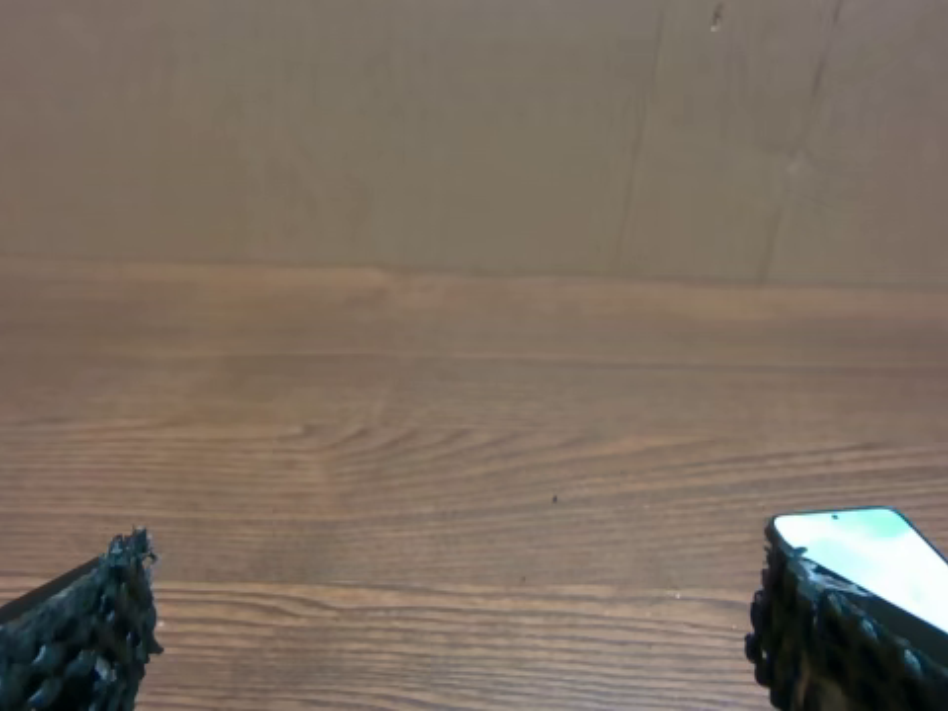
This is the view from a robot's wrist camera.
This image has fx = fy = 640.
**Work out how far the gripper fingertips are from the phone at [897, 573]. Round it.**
Approximately 0.31 m.

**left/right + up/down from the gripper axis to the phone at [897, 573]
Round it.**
0.21 m right, 0.16 m down.

